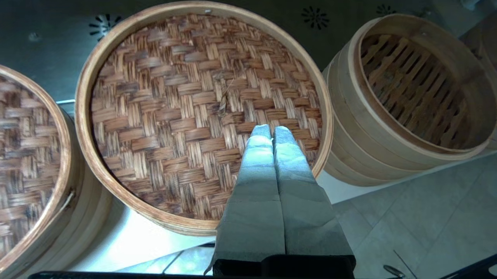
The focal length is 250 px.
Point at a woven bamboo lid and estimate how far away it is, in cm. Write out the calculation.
Position in the image: (197, 73)
Edge pixels: (93, 169), (304, 50)
Span in the image = sqrt((304 - 93)**2 + (169 - 50)**2) = 242 px
True span ~ 26.4 cm
Depth = focal length * true span / span in the image = 250 * 26.4 / 242 = 27.3 cm
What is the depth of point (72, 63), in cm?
47.5
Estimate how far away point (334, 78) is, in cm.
40.8
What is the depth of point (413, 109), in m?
0.408
